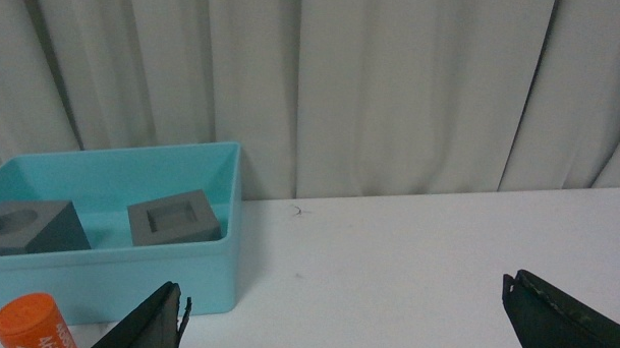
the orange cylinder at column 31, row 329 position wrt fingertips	222 millimetres left, 187 millimetres down, 149 millimetres forward.
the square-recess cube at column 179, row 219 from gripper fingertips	390 millimetres.
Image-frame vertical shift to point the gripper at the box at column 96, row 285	Down.
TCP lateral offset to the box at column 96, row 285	205 millimetres left.
